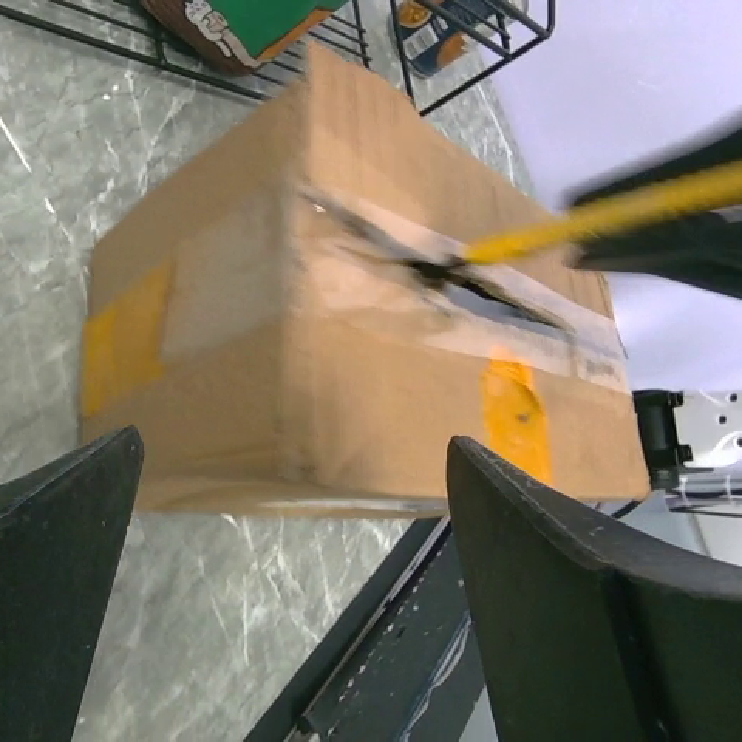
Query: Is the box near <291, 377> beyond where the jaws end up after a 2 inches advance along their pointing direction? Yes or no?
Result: no
